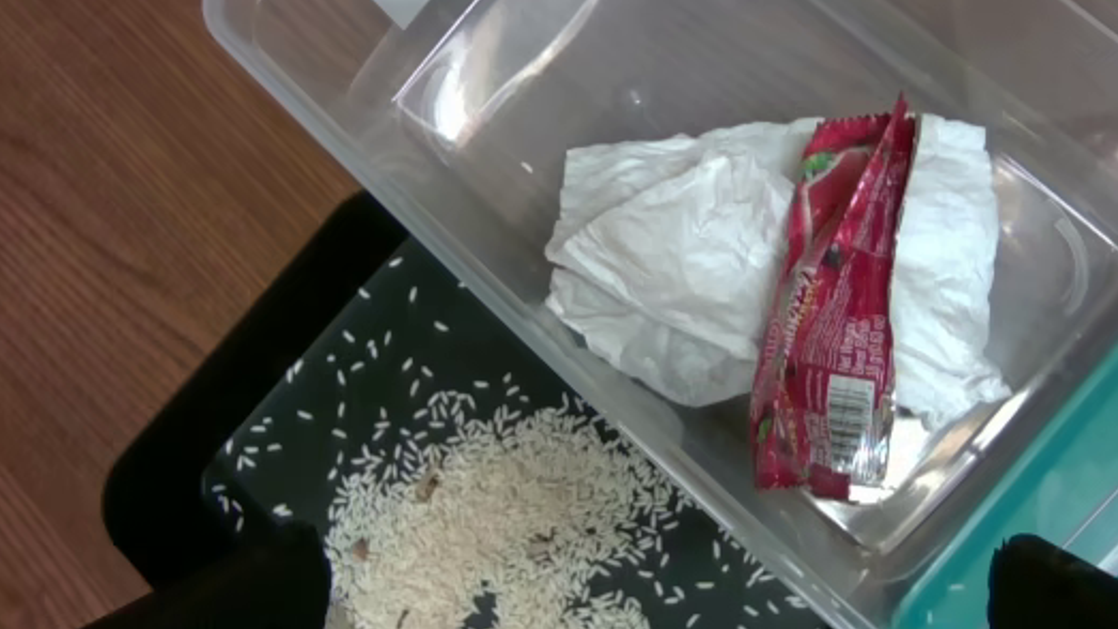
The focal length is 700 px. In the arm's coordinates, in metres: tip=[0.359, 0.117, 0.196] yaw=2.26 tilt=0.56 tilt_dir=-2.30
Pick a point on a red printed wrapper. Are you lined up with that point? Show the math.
Red printed wrapper: pixel (824, 371)
Where the gripper would land: (694, 472)
Gap right in the picture ≈ 0.043 m
Gap up in the picture ≈ 0.030 m
Picture right, in the arm's axes = (cos(yaw), sin(yaw)) = (cos(2.26), sin(2.26)) = (-0.636, 0.772)
Picture up, in the arm's axes = (-sin(yaw), cos(yaw)) = (-0.772, -0.636)
Move = gap right · picture right + gap up · picture up = 0.043 · (-0.636, 0.772) + 0.030 · (-0.772, -0.636) = (-0.051, 0.014) m
New position = tip + move = (0.359, 0.117) + (-0.051, 0.014) = (0.308, 0.131) m
Distance to move = √((-0.051)² + 0.014²) = 0.053 m
Lined up (within 0.02 m)? 0.053 ≥ 0.02, so no
